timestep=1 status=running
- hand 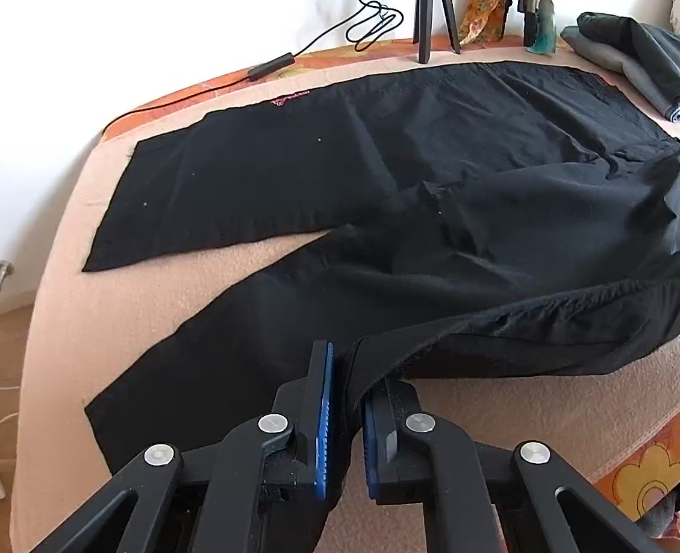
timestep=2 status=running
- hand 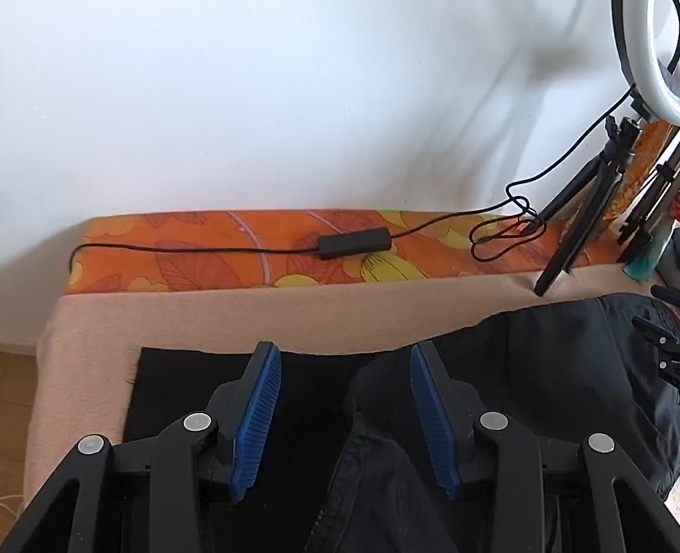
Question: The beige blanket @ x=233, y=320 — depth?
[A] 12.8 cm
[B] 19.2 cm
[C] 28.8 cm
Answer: C

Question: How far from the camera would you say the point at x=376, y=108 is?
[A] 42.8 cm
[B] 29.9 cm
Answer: B

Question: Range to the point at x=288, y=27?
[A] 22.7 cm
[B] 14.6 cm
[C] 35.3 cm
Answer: A

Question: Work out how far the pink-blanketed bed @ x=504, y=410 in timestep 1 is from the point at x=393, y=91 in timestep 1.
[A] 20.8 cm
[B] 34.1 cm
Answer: B

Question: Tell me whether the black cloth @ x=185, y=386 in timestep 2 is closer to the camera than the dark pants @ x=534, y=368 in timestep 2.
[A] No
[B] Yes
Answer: B

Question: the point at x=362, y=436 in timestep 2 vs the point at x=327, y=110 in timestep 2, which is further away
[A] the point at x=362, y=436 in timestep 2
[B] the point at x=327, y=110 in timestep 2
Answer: B

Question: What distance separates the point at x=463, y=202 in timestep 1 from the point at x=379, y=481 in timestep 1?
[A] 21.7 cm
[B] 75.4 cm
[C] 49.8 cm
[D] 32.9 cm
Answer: A

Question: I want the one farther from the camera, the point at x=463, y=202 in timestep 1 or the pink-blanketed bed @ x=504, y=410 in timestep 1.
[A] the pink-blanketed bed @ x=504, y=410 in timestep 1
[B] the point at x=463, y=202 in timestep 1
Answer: B

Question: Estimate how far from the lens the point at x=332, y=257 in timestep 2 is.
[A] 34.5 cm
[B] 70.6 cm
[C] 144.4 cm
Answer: A

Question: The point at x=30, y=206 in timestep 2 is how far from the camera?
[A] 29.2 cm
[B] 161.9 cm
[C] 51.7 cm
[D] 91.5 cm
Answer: A

